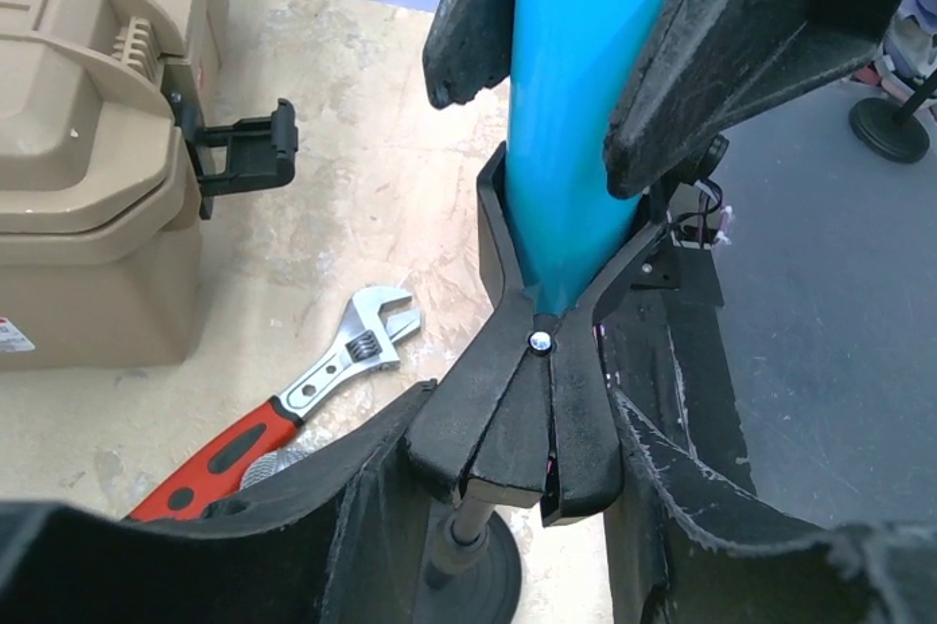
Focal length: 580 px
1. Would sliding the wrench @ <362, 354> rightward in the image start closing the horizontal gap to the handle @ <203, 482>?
No.
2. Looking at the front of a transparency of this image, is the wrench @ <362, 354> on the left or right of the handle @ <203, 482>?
Right.
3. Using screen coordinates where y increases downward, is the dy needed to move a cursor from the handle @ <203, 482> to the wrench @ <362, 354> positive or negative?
Negative.
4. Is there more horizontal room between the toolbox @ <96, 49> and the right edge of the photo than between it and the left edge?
Yes.
